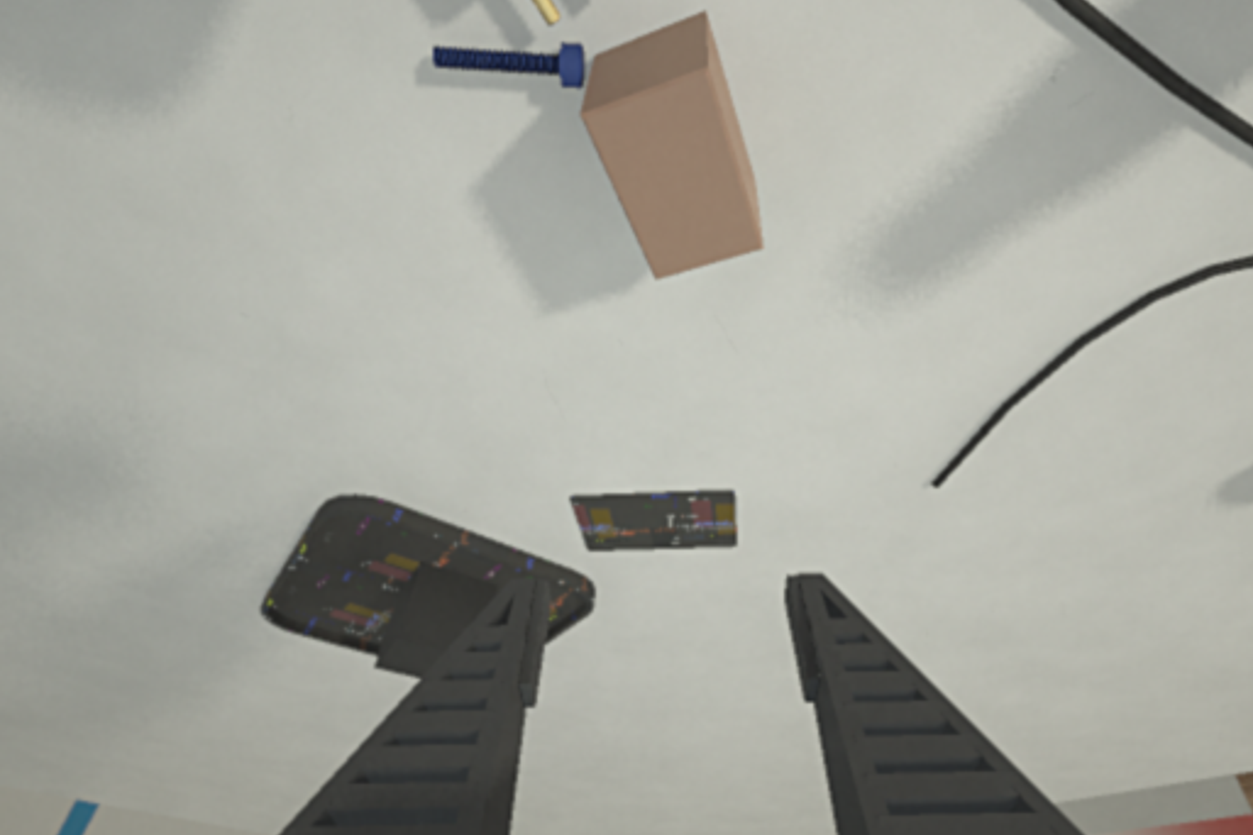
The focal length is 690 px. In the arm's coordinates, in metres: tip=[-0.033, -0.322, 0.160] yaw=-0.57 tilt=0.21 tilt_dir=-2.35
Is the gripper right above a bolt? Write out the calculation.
Bolt: pixel (516, 62)
Going straight down, the gripper lands at: (675, 271)
Offset right in the picture ≈ -0.044 m
Offset up in the picture ≈ 0.047 m
Picture right, in the arm's axes = (cos(yaw), sin(yaw)) = (cos(-0.57), sin(-0.57)) = (0.842, -0.540)
Picture up, in the arm's axes = (-sin(yaw), cos(yaw)) = (0.540, 0.842)
Move = offset right × picture right + offset up × picture up = -0.044 × (0.842, -0.540) + 0.047 × (0.540, 0.842) = (-0.012, 0.063) m
Target = tip + move = (-0.033, -0.322) + (-0.012, 0.063) = (-0.045, -0.259) m
Distance to move = √((-0.012)² + 0.063²) = 0.064 m
Lined up (within 0.02 m)? 0.064 ≥ 0.02, so no
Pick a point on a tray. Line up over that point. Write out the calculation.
Tray: pixel (377, 562)
Going straight down, the gripper lands at: (675, 271)
Offset right in the picture ≈ -0.178 m
Offset up in the picture ≈ -0.233 m
Picture right, in the arm's axes = (cos(yaw), sin(yaw)) = (cos(-0.57), sin(-0.57)) = (0.842, -0.540)
Picture up, in the arm's axes = (-sin(yaw), cos(yaw)) = (0.540, 0.842)
Move = offset right × picture right + offset up × picture up = -0.178 × (0.842, -0.540) + (-0.233) × (0.540, 0.842) = (-0.276, -0.100) m
Target = tip + move = (-0.033, -0.322) + (-0.276, -0.100) = (-0.309, -0.422) m
Distance to move = √((-0.276)² + (-0.100)²) = 0.294 m
Already lined up (within 0.02 m)? 0.294 ≥ 0.02, so no
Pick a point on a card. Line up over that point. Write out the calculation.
Card: pixel (658, 521)
Going straight down, the gripper lands at: (675, 271)
Offset right in the picture ≈ -0.011 m
Offset up in the picture ≈ -0.189 m
Picture right, in the arm's axes = (cos(yaw), sin(yaw)) = (cos(-0.57), sin(-0.57)) = (0.842, -0.540)
Picture up, in the arm's axes = (-sin(yaw), cos(yaw)) = (0.540, 0.842)
Move = offset right × picture right + offset up × picture up = -0.011 × (0.842, -0.540) + (-0.189) × (0.540, 0.842) = (-0.111, -0.153) m
Target = tip + move = (-0.033, -0.322) + (-0.111, -0.153) = (-0.144, -0.475) m
Distance to move = √((-0.111)² + (-0.153)²) = 0.189 m
Already lined up (within 0.02 m)? 0.189 ≥ 0.02, so no
